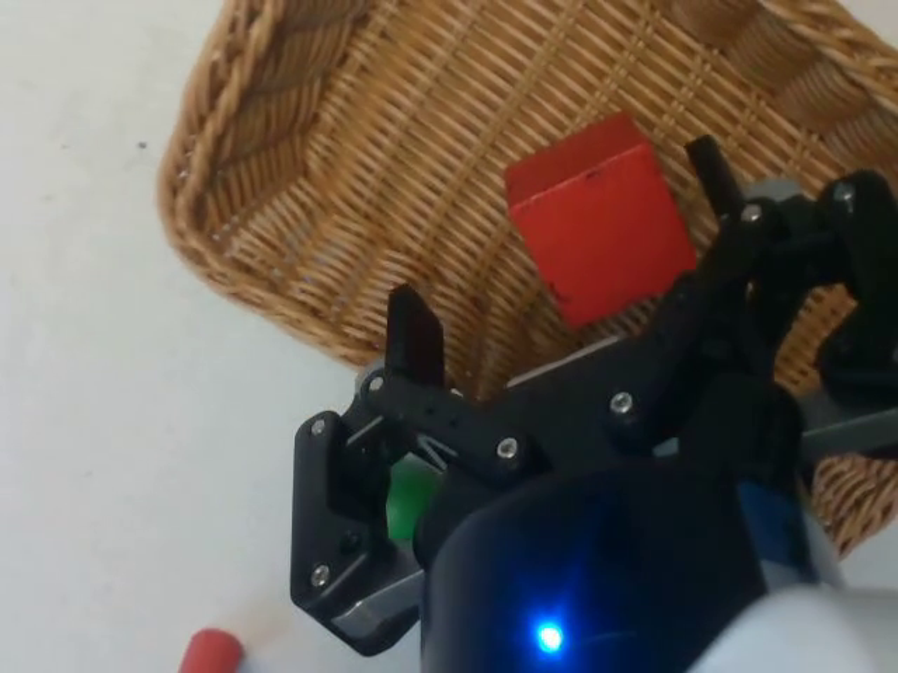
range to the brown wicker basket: 32.8 cm
